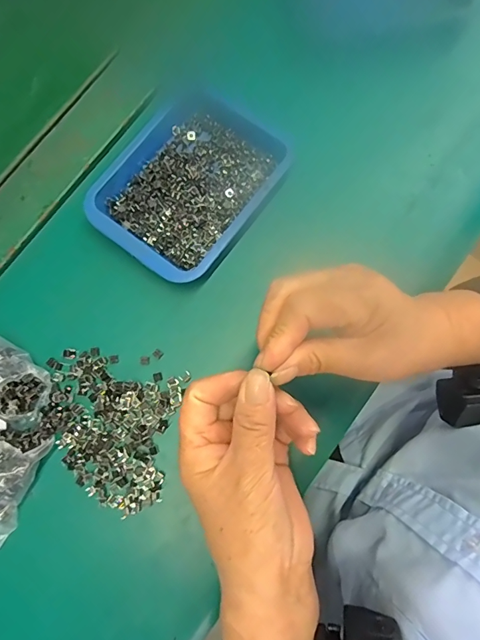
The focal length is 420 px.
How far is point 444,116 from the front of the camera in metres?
0.37

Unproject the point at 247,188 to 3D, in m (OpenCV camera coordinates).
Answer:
(0.007, -0.110, 0.357)

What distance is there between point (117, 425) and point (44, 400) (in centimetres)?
6.0

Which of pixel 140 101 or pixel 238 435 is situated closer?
pixel 238 435

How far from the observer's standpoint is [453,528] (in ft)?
0.76

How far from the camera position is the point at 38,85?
0.40m

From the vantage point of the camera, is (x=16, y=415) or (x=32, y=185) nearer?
(x=16, y=415)

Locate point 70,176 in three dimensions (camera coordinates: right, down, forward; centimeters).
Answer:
(-14.7, -12.3, 36.8)

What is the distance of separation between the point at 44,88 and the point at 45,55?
1.31 inches

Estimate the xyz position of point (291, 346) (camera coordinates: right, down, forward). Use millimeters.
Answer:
(27, 14, 221)

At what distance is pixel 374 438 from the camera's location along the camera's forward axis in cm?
41.8

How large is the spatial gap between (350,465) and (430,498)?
14.7 centimetres

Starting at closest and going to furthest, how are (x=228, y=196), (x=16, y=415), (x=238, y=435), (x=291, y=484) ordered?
(x=238, y=435), (x=291, y=484), (x=16, y=415), (x=228, y=196)

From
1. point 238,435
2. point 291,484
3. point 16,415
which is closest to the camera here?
point 238,435

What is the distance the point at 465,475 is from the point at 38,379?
30.8 centimetres

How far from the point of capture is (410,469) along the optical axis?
0.31 metres

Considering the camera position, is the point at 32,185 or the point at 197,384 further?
the point at 32,185

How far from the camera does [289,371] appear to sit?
22.5 cm

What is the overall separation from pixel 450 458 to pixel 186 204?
0.28m

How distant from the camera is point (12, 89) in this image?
395mm

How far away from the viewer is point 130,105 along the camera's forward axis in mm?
379

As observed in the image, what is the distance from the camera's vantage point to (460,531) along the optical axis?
0.750ft
